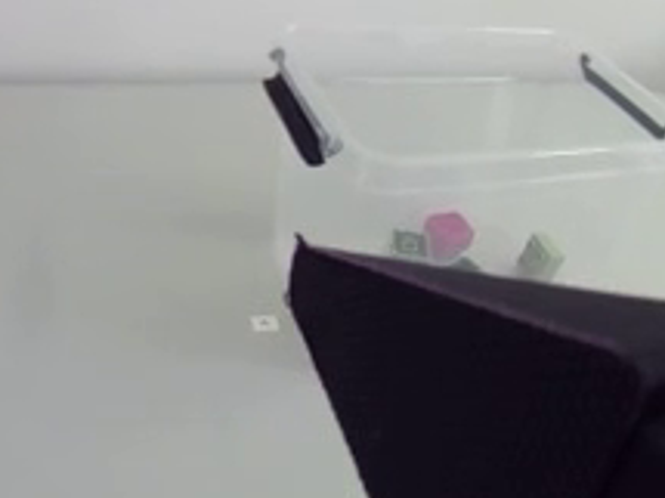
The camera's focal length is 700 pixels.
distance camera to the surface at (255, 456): 0.41 m.
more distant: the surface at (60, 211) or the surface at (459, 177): The surface at (60, 211).
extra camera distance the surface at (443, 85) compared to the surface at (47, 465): 0.18 m.
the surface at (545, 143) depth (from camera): 0.60 m.
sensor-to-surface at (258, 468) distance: 0.41 m.
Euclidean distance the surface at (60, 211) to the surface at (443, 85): 0.33 m.
